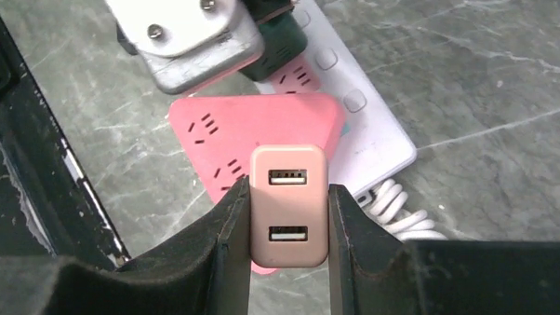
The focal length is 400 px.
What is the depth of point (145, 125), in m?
0.386
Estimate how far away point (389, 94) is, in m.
0.338
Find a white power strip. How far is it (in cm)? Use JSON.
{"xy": [377, 150], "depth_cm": 30.4}
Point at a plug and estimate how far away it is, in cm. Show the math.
Location: (288, 167)
Edges: (288, 145), (288, 267)
Apparent size = 267 - 145 = 122 px
Physical size ~ 3.8 cm
Distance = focal length * physical size / apparent size = 400 * 3.8 / 122 = 12.5 cm
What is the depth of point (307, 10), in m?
0.332
